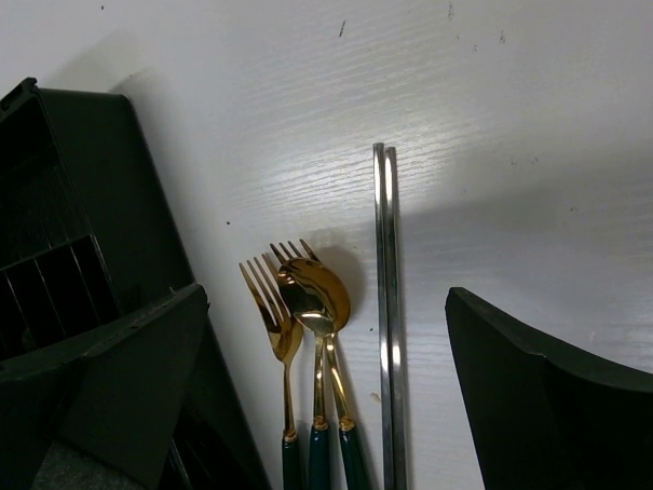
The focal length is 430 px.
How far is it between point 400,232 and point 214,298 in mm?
127

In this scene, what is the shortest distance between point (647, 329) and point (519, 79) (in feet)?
0.349

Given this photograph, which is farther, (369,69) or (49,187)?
(49,187)

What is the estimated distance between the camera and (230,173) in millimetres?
230

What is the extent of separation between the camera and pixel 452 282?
0.612 feet

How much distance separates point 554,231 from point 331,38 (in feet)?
0.408

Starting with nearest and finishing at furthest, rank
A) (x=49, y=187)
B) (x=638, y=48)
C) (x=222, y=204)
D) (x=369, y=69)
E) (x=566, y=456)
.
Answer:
(x=566, y=456) → (x=638, y=48) → (x=369, y=69) → (x=222, y=204) → (x=49, y=187)

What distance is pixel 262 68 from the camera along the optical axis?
205 mm

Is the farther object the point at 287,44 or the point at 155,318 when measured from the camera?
the point at 287,44

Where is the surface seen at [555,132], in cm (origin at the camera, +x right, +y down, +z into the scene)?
(8.5, -4.2, 15.4)

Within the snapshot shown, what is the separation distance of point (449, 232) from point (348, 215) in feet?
0.159

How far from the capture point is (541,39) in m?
0.149

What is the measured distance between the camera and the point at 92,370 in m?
0.084

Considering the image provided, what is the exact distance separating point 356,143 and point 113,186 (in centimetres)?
13.8

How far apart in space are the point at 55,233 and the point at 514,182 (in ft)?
1.015

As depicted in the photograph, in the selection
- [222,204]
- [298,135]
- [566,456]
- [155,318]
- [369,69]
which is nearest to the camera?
[566,456]

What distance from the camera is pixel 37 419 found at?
0.229 feet

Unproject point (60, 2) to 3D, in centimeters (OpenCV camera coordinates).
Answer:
(-16.1, -14.7, 25.8)

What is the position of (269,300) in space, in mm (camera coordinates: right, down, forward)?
(-31, 30, 229)

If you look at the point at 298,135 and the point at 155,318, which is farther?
the point at 298,135

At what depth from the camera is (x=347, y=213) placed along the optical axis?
203mm

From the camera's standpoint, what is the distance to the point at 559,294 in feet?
0.547

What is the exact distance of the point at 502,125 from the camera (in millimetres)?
162
